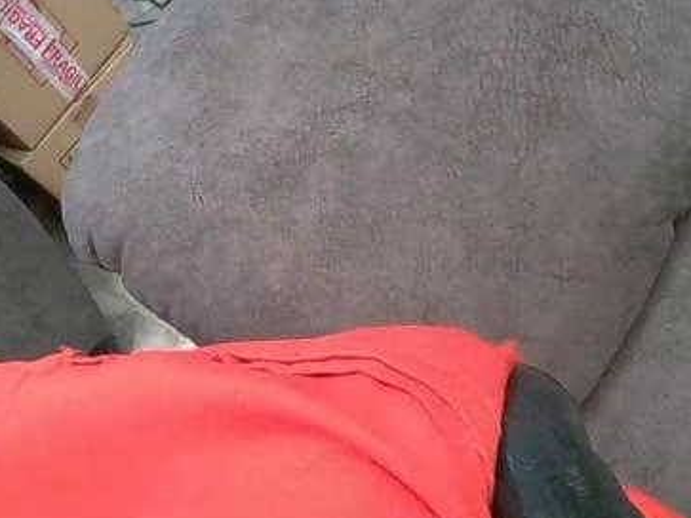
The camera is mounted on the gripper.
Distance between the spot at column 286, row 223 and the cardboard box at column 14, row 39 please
Straight line: 0.828 meters.
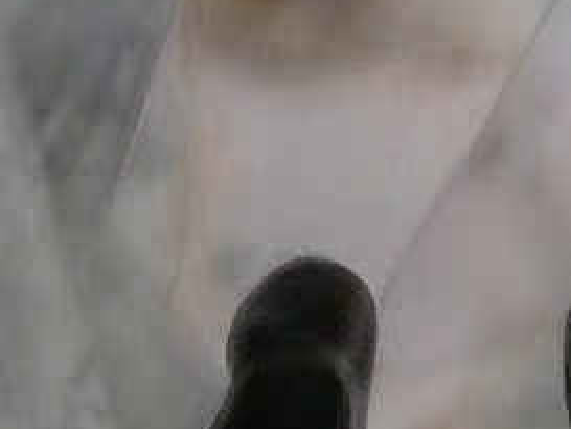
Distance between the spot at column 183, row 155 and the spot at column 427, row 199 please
Straight line: 0.195 meters.
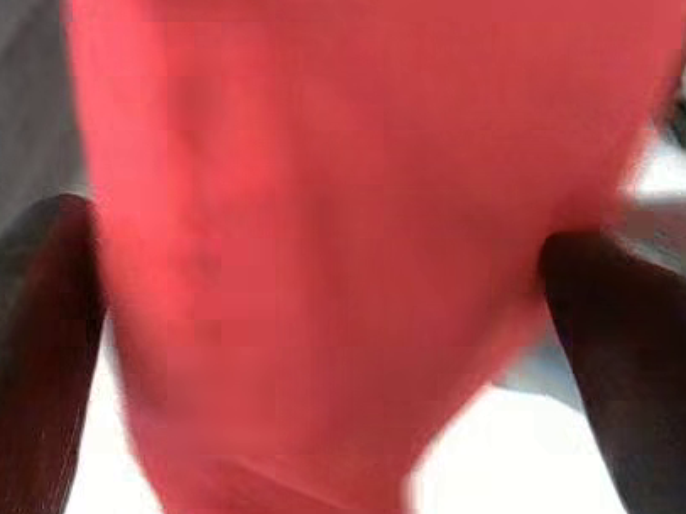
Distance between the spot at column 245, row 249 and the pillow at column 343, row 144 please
Straight line: 0.016 meters.
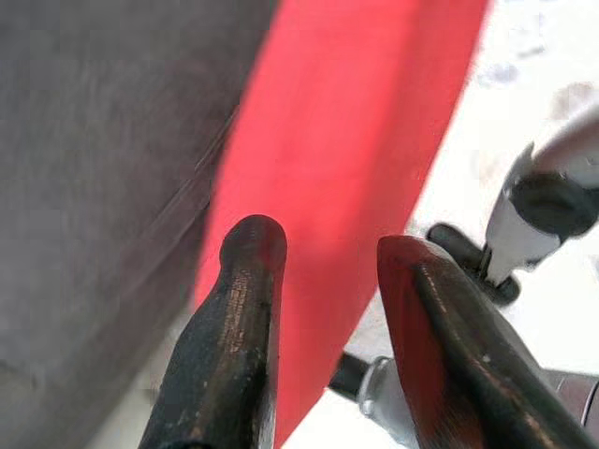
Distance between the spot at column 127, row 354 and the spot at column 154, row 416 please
Straight line: 0.400 meters.
